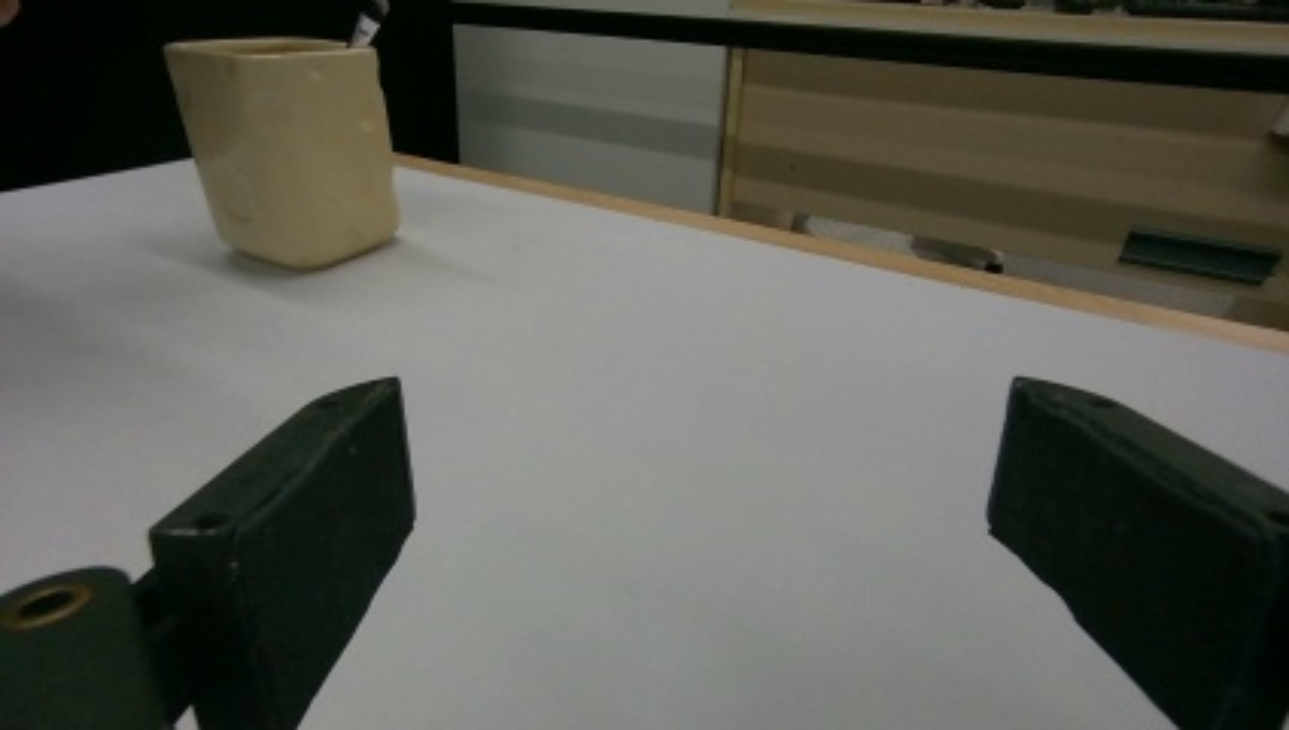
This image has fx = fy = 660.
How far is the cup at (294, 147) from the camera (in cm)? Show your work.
Physical span ~ 10.1 cm
Endpoints: (194, 164), (387, 133)
Apparent span = sqrt((387 - 194)**2 + (164 - 133)**2) = 195 px
Distance from the camera = focal length * physical span / apparent span = 660 * 10.1 / 195 = 34.2 cm
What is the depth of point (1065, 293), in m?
0.433
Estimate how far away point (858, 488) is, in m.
0.224
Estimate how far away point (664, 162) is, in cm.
156.5
